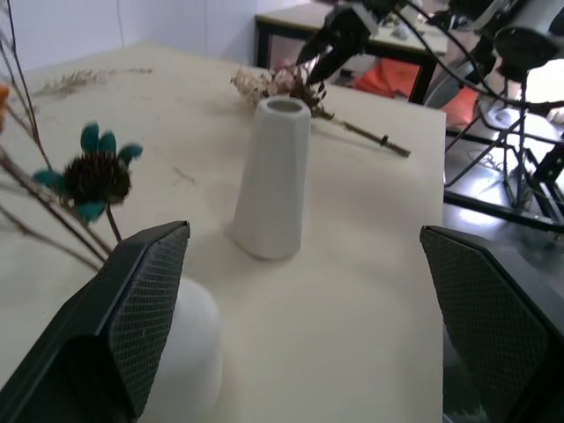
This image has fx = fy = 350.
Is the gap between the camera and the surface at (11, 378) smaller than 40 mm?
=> no
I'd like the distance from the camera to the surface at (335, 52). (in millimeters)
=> 453 mm
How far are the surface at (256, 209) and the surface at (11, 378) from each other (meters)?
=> 0.255 m
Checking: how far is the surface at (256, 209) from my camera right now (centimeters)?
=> 30.6 cm
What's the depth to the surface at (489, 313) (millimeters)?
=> 71 mm
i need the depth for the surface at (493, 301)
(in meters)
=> 0.069 m
